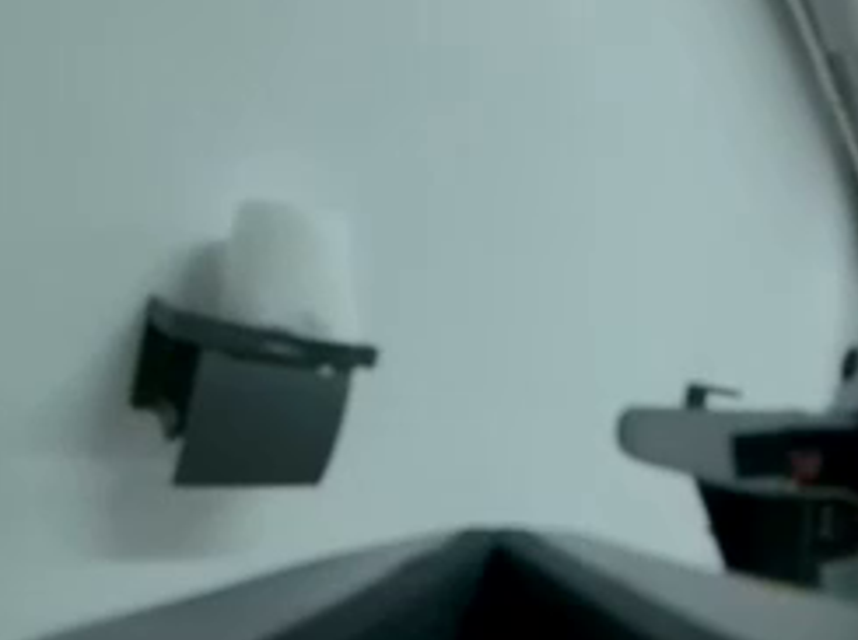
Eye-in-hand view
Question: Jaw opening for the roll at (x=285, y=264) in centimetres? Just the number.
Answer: 10.4

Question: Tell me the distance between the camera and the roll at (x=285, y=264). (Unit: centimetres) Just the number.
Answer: 38.2

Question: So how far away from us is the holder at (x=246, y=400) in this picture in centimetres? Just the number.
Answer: 36.0

